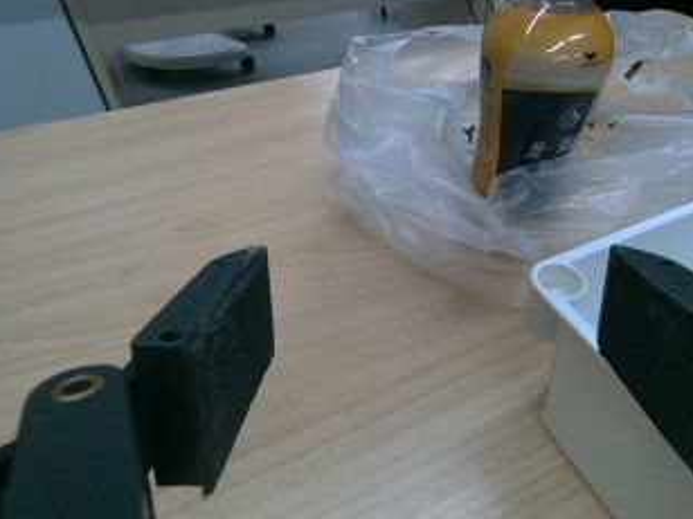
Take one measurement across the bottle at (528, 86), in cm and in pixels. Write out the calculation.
Real size ≈ 5.0 cm
Opposite edges: (482, 83), (599, 92)
Apparent size = √((599 − 482)² + (92 − 83)²) = 117 px
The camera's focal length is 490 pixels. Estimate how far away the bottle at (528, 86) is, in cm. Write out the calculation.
Depth = focal length × real size ÷ apparent size = 490 × 5.0 ÷ 117 = 20.9 cm
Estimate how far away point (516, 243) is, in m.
0.185
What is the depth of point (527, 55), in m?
0.201
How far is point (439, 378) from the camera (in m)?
0.231
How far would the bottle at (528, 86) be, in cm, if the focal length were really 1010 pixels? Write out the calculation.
Depth = focal length × real size ÷ apparent size = 1010 × 5.0 ÷ 117 = 43.2 cm
